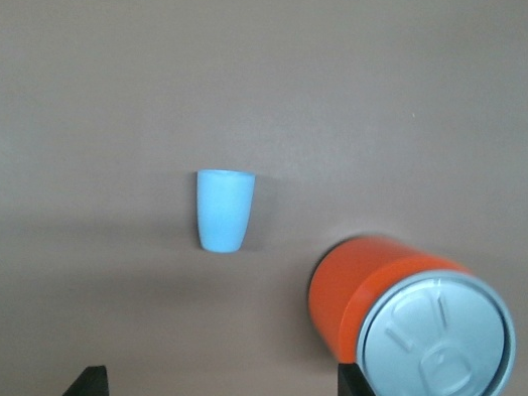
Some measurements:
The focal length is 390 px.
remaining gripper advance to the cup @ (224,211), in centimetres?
35.1 centimetres.
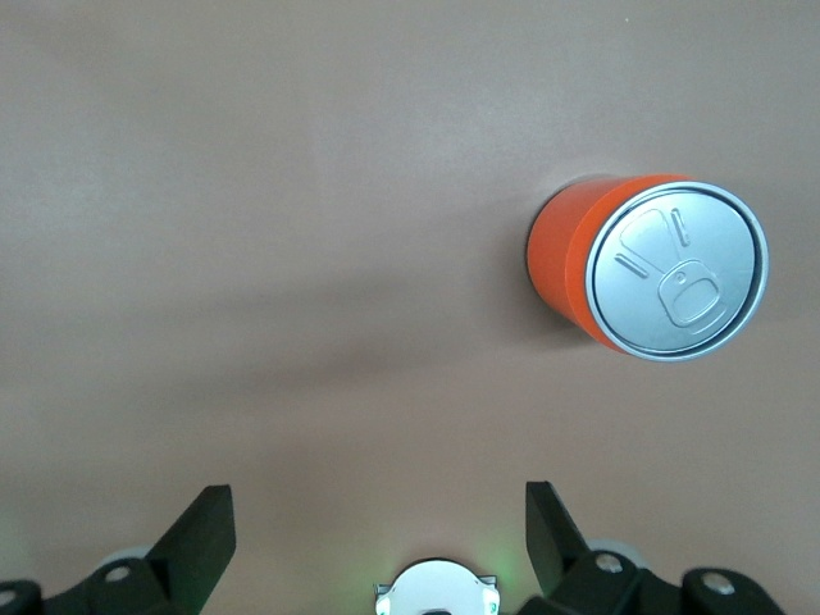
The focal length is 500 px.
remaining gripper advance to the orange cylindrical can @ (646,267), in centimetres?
28.1 centimetres.
